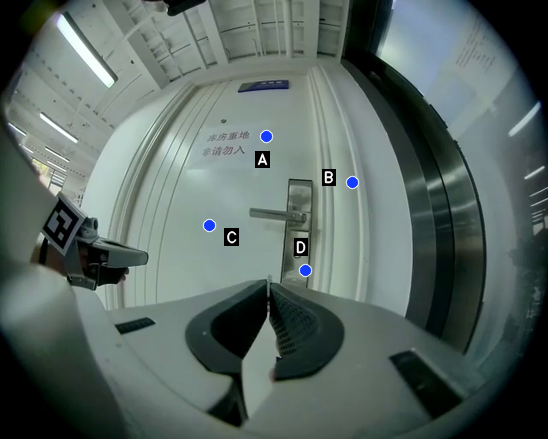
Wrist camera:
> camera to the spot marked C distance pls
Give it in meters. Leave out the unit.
0.375
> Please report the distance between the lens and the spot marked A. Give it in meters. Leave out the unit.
0.445
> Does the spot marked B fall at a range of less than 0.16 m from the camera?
no
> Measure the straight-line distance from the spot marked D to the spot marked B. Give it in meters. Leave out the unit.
0.262
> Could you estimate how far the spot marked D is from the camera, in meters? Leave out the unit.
0.313
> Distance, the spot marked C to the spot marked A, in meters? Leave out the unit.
0.380
